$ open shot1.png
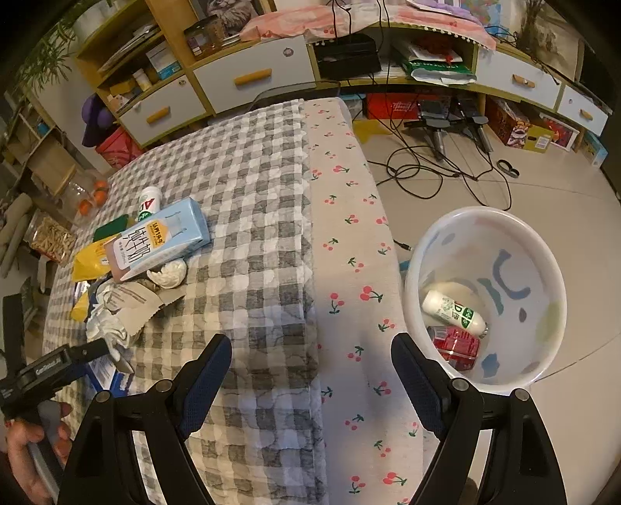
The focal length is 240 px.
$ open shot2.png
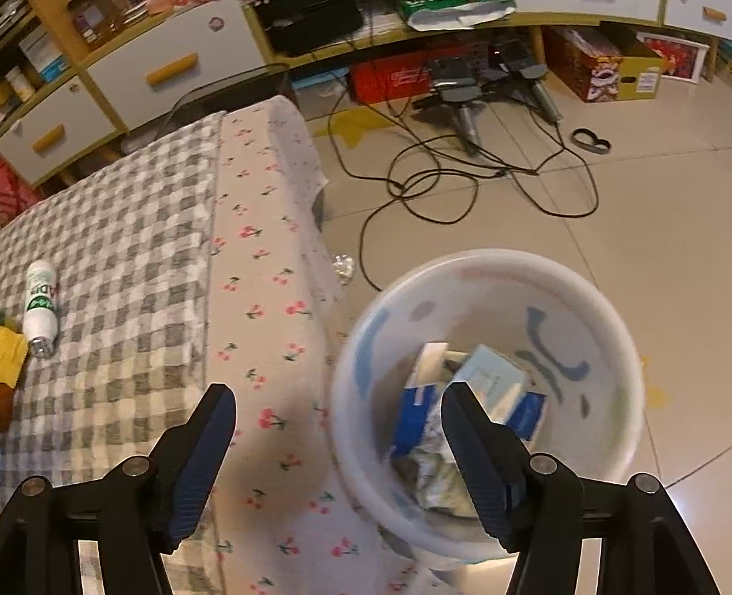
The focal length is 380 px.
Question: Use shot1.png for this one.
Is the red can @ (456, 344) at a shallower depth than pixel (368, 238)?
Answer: Nope.

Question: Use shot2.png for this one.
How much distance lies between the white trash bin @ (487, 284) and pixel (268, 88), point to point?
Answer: Around 55.4 centimeters.

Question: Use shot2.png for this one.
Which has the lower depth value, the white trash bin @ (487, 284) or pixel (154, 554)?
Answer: Pixel (154, 554) is closer.

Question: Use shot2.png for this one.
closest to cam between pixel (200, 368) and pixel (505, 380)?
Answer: Pixel (200, 368), I think.

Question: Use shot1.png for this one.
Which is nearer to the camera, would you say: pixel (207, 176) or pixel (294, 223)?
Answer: I'd say pixel (294, 223).

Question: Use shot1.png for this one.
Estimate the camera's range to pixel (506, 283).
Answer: I'd estimate 24.5 centimeters.

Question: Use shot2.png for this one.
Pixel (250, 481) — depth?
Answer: Looks like 19.4 centimeters.

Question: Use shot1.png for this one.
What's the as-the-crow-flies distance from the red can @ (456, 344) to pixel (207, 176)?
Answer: Looks like 41.4 centimeters.

